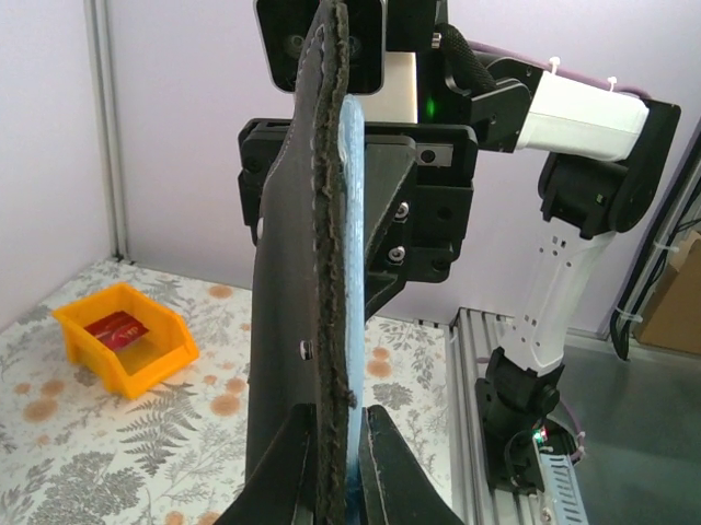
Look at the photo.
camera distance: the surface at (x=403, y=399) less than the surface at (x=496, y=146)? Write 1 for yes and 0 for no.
0
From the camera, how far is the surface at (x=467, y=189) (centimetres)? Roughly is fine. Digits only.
21
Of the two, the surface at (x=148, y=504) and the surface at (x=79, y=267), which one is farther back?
surface at (x=79, y=267)
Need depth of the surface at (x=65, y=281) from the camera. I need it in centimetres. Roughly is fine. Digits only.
85
